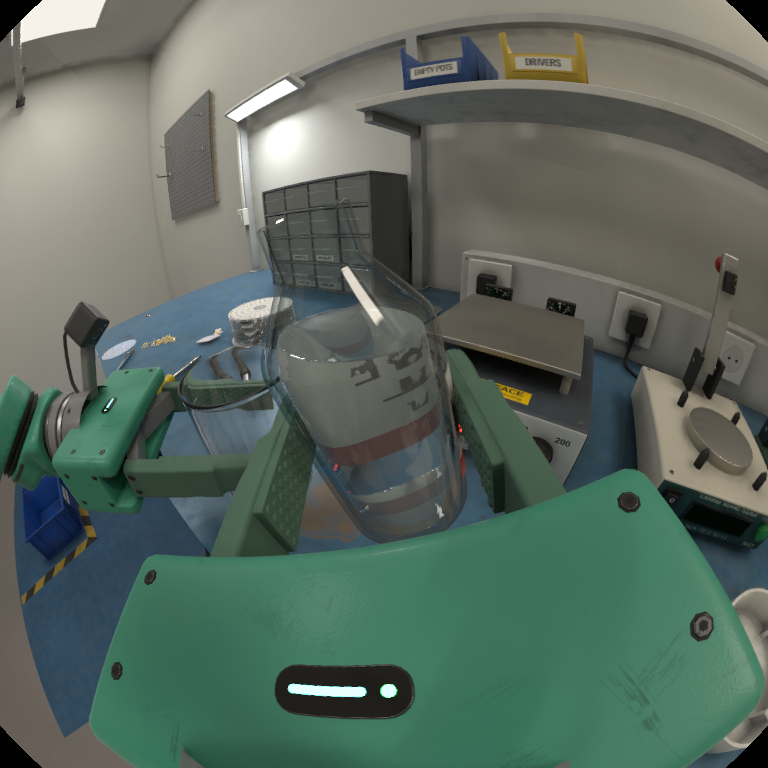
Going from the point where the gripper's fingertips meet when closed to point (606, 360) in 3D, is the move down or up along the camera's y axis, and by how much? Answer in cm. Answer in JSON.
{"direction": "up", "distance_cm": 4.1}

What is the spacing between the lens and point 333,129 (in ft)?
2.28

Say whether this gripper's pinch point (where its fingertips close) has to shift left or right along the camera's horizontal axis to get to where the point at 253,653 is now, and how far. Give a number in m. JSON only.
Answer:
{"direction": "left", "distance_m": 0.016}

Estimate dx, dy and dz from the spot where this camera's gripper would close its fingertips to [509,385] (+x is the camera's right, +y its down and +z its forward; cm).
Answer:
(11.5, 0.1, 11.4)

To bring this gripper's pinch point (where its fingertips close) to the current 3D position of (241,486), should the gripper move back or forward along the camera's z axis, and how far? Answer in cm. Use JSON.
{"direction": "back", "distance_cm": 6.0}

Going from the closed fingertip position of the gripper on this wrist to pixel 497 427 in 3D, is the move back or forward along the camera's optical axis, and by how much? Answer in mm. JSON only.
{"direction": "back", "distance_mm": 67}

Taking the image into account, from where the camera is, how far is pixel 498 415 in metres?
0.08

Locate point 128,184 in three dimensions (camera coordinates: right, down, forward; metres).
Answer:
(-1.851, -1.446, 1.360)

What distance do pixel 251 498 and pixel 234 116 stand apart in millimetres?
1295

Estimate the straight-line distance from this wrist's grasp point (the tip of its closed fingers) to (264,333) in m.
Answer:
0.42

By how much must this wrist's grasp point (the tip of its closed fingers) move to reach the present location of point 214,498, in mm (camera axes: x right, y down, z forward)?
(-154, 107, 100)

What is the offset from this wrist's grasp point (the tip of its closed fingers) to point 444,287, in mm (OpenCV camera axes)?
(163, -254, 634)

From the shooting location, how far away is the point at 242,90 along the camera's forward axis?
29.76 inches

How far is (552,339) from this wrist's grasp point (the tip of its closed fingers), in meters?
0.23

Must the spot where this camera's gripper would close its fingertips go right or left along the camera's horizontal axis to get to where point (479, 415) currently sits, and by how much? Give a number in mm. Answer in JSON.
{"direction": "right", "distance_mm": 32}

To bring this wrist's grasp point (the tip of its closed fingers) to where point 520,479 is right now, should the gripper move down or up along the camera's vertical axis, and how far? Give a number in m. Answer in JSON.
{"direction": "down", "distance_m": 0.021}

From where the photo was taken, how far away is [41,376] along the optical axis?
1.22 m

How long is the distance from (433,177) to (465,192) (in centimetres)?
9.2

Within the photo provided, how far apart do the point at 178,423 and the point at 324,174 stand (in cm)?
84.3

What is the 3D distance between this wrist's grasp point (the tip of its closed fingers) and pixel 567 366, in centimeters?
18.5
